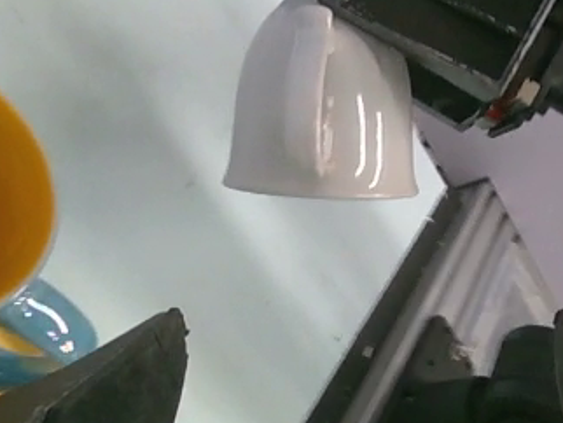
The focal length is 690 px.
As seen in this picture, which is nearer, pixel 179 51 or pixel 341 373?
pixel 179 51

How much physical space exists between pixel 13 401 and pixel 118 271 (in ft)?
0.918

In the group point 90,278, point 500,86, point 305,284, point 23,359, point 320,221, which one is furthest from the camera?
point 320,221

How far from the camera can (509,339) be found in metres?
0.445

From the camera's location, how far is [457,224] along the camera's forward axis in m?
0.668

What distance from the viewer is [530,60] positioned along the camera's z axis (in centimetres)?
25.4

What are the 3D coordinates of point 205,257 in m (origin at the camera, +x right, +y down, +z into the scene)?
(-0.044, 0.028, 0.420)

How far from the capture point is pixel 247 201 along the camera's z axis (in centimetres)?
45.9

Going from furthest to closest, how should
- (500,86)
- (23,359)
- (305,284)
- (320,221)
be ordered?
(320,221) > (305,284) > (23,359) > (500,86)

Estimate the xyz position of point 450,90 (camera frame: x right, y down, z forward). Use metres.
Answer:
(0.077, -0.055, 0.305)

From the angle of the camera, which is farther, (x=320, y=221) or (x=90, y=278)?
(x=320, y=221)

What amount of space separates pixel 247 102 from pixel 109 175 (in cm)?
14.0

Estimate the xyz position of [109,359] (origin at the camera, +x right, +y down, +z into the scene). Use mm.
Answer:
(-28, 25, 117)

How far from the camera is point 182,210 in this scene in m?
0.418

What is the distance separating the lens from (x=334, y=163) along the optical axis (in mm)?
257

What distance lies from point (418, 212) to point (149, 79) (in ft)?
0.933

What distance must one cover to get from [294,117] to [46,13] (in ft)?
0.668

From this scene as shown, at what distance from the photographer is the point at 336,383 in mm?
482

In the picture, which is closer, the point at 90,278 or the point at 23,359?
the point at 23,359

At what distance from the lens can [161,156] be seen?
41.9cm

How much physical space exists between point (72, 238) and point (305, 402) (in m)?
0.184

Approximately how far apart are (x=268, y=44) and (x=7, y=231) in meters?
0.117

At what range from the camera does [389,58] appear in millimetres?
274
